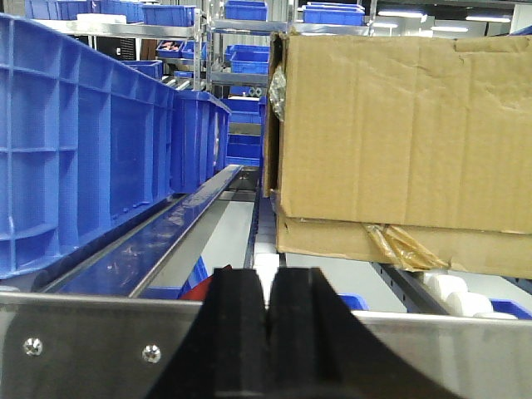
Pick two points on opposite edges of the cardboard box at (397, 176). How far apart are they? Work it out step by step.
Actual span ≈ 18.6 cm
Endpoints: (397, 264), (398, 36)
Span in pixels = sqrt((398 - 397)^2 + (264 - 36)^2) = 228 px
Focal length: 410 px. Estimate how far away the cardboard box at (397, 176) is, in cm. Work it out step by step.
Depth = focal length * actual span / span in pixels = 410 * 18.6 / 228 = 33.4 cm
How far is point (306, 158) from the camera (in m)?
0.35
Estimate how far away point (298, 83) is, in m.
0.34
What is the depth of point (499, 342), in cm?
20.0
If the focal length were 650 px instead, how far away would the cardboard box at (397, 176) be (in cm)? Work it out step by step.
Depth = focal length * actual span / span in pixels = 650 * 18.6 / 228 = 53.0 cm
